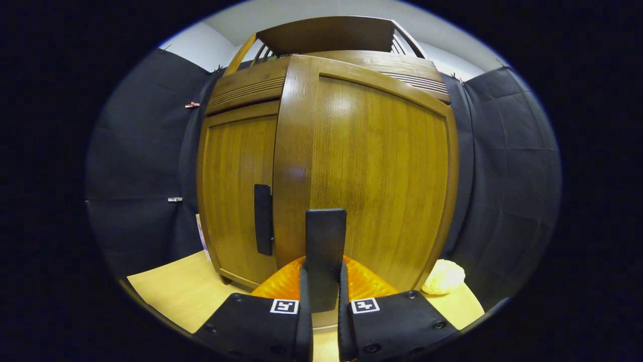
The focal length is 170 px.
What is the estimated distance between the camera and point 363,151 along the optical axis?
0.153 m

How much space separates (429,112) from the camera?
6.46 inches

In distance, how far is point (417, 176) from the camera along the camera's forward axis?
0.567 feet

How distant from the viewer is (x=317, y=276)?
0.118 metres

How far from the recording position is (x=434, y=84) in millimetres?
195

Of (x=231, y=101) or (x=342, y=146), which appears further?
(x=231, y=101)

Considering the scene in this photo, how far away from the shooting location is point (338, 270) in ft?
0.382

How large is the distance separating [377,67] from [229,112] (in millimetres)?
333

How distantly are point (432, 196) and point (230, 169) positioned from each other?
36.8 centimetres

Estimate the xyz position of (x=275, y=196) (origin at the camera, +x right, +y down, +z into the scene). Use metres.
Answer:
(-0.042, 0.012, 0.139)

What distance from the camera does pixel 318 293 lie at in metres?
0.122

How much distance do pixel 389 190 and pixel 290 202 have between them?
0.106 metres

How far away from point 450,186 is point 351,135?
0.617 feet

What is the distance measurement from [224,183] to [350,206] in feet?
0.933

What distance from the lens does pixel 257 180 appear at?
0.942 feet

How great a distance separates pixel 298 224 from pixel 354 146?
100 mm

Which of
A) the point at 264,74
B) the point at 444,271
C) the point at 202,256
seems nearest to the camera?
the point at 264,74

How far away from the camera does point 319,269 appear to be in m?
0.116

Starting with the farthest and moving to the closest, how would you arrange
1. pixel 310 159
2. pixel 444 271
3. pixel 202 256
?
pixel 202 256, pixel 444 271, pixel 310 159

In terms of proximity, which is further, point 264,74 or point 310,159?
point 264,74

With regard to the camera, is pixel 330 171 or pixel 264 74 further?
pixel 264 74

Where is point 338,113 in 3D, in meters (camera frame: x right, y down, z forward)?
(0.016, -0.078, 0.142)

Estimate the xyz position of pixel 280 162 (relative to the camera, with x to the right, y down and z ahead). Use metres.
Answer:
(-0.036, -0.022, 0.134)
